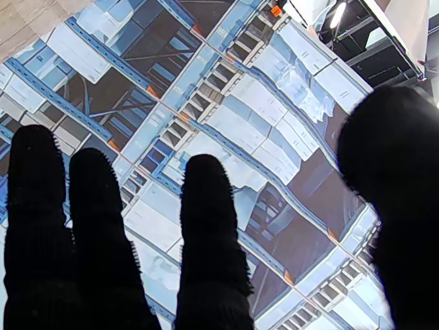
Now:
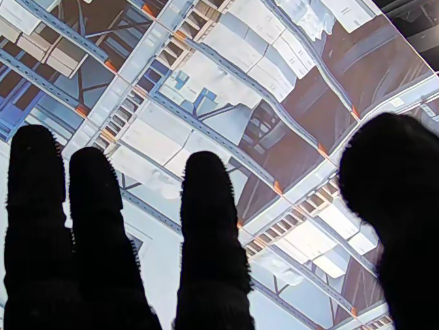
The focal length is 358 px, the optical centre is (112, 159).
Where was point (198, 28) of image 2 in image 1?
[201, 109]
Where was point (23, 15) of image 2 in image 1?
[29, 94]
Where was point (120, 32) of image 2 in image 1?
[124, 112]
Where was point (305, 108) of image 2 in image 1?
[311, 191]
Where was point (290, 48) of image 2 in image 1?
[293, 130]
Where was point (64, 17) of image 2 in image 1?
[69, 97]
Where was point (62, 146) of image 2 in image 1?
hidden
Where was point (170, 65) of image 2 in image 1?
[174, 145]
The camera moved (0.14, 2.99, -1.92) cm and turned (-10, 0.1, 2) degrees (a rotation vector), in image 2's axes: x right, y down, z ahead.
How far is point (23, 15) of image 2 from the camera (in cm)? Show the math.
Same point in image 1: (29, 94)
Lens distortion: small
With the camera's turn undone = (29, 94) rotated by (10, -0.1, -2) degrees = (21, 30)
Parallax in y = 30 - 15 = 15 px
Pixels from centre = 30 - 159 = -129 px
Depth = (focal length * move down - pixels from centre * move ahead) / parallax = (358 * 2.99 - (-129) * (-1.92)) / 15 = (1070.42 - 247.68) / 15 = 822.74 / 15 = 54.8 cm
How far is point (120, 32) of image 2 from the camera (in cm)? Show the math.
Same point in image 1: (124, 112)
Lens distortion: small
With the camera's turn undone = (124, 112) rotated by (10, -0.1, -2) degrees = (121, 46)
Parallax in y = 46 - 32 = 14 px
Pixels from centre = 46 - 159 = -113 px
Depth = (focal length * move down - pixels from centre * move ahead) / parallax = (358 * 2.99 - (-113) * (-1.92)) / 14 = (1070.42 - 216.96) / 14 = 853.46 / 14 = 61.0 cm
